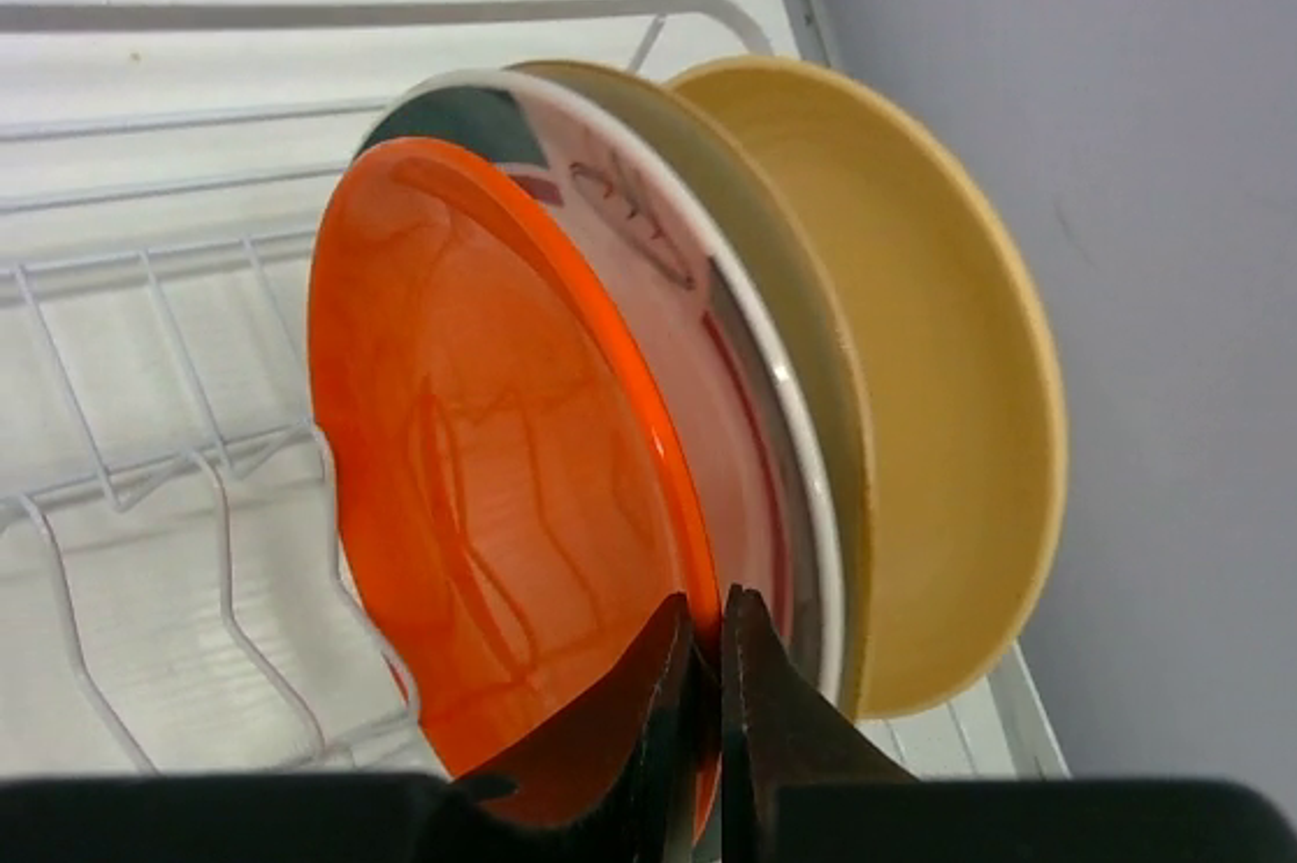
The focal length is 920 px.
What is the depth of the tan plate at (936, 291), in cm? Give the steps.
Actual span ≈ 15.3 cm
Edge pixels: (819, 67), (996, 656)
Span in pixels = √((996 − 819)² + (656 − 67)²) = 615 px
Distance = focal length × actual span / span in pixels = 920 × 15.3 / 615 = 22.9 cm
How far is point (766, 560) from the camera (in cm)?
17.8
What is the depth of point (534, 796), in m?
0.071
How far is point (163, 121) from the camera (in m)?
0.303
